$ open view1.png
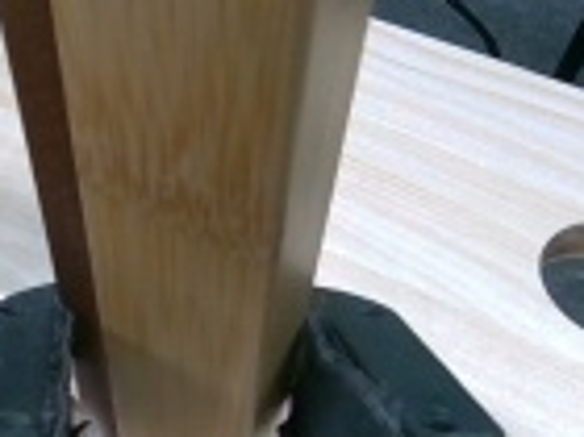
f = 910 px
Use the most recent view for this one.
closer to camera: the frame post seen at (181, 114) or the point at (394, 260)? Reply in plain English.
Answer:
The frame post seen at (181, 114) is the nearer one.
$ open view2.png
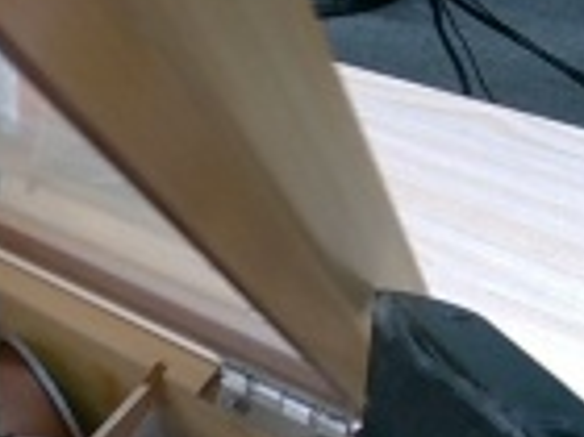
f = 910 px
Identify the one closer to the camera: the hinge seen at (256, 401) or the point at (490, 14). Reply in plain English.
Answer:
The hinge seen at (256, 401) is nearer.
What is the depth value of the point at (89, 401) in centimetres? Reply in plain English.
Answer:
Depth: 26.6 centimetres.
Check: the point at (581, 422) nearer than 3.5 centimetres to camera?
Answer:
No
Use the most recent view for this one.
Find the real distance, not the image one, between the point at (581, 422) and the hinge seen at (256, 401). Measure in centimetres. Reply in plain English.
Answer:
Roughly 16.7 centimetres.
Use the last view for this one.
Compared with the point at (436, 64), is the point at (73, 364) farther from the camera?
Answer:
No
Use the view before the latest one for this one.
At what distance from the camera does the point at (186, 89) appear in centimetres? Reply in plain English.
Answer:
6.8 centimetres.
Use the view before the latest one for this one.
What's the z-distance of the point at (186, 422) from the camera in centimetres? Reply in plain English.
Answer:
It's about 9.8 centimetres away.
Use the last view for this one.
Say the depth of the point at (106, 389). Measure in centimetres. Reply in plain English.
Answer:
Close to 25.8 centimetres.
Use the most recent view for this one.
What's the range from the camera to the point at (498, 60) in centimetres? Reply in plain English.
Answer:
About 167.7 centimetres from the camera.
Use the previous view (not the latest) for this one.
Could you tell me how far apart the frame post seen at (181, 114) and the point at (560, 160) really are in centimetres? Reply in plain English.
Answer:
My estimate is 28.0 centimetres.
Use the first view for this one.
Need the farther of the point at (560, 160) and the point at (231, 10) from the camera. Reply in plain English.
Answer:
The point at (560, 160) sits farther back.
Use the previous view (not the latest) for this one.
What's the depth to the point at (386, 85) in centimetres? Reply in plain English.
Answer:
Roughly 34.9 centimetres.
